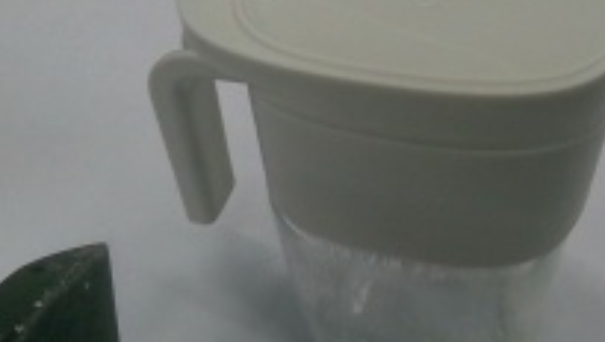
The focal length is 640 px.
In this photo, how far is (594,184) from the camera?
0.226 meters

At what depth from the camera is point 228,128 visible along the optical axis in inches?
10.73

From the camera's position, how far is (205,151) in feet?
0.592

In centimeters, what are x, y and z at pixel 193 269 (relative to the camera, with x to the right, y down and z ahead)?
(-3.8, 3.5, 22.5)

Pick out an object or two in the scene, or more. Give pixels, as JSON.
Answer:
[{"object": "jug", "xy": [426, 78]}]

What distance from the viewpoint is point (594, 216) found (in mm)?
216

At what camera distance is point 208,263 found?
0.225 meters

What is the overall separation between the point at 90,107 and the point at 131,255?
9.0cm

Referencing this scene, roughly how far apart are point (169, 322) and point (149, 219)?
0.047 m

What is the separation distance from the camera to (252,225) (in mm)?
234

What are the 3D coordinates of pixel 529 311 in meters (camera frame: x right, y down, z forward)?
(0.070, 0.043, 0.191)

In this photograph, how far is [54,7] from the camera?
0.353 metres

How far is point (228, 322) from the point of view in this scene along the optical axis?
207 millimetres

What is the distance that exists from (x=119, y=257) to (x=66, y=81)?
0.372 feet
